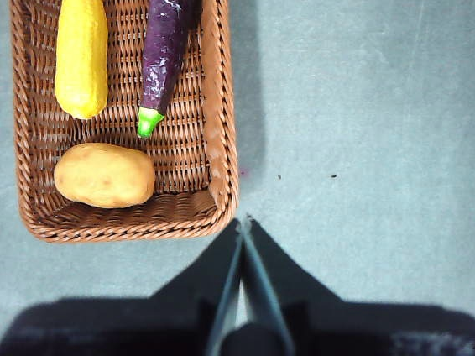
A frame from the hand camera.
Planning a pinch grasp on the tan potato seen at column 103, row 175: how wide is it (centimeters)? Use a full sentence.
Edge to edge, the tan potato seen at column 103, row 175 spans 5.6 cm.
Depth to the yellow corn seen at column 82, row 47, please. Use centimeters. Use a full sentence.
The distance from the camera to the yellow corn seen at column 82, row 47 is 34.1 cm.
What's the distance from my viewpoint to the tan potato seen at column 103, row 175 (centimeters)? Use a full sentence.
The z-distance from the camera to the tan potato seen at column 103, row 175 is 32.2 cm.
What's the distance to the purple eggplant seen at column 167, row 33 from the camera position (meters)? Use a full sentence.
The camera sees the purple eggplant seen at column 167, row 33 at a depth of 0.339 m.
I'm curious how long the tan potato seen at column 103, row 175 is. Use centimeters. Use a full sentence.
The span of the tan potato seen at column 103, row 175 along its longest direction is 8.6 cm.
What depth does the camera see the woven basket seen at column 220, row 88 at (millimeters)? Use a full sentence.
The depth of the woven basket seen at column 220, row 88 is 306 mm.
